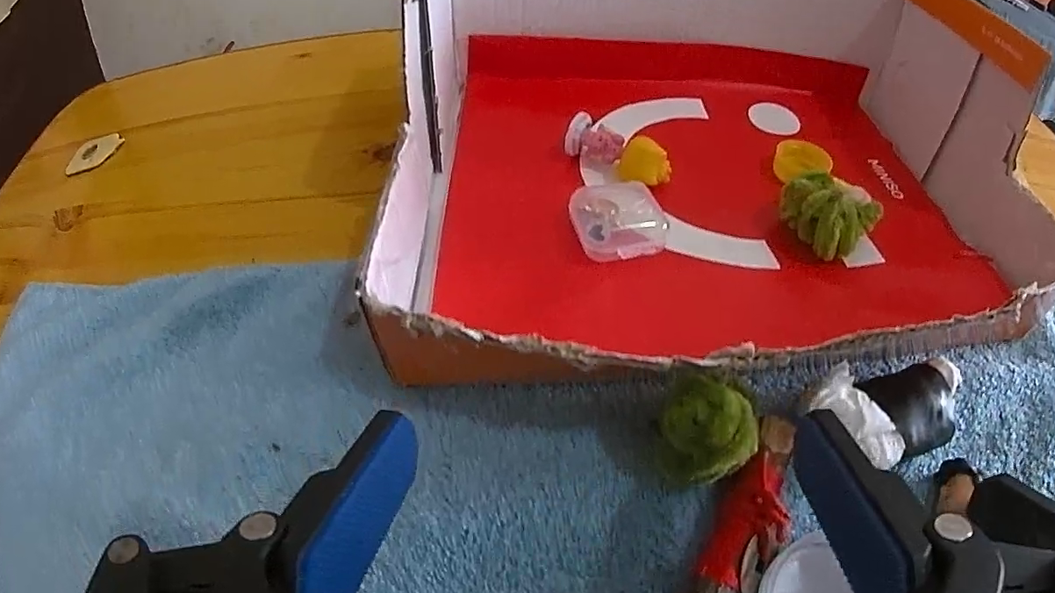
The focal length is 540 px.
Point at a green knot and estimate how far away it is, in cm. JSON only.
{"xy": [828, 211], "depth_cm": 20.6}
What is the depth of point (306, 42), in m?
0.35
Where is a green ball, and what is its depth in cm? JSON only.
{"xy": [705, 426], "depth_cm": 13.8}
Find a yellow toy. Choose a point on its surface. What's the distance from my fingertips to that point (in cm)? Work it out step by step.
Where the fingertips would meet: at (603, 411), depth: about 13.1 cm
Yellow toy: at (645, 163), depth: about 23.4 cm
Ahead = object depth - fingertip depth = 23.4 - 13.1 = 10.3 cm
Right of the fingertips: about 1.8 cm
Down from the fingertips: about -8.2 cm
Distance = sqrt(ahead^2 + right^2 + down^2) = sqrt(10.3^2 + 1.8^2 + (-8.2)^2) = 13.3 cm
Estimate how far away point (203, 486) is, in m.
0.13
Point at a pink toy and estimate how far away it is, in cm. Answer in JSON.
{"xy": [595, 141], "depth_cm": 24.0}
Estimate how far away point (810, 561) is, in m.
0.14
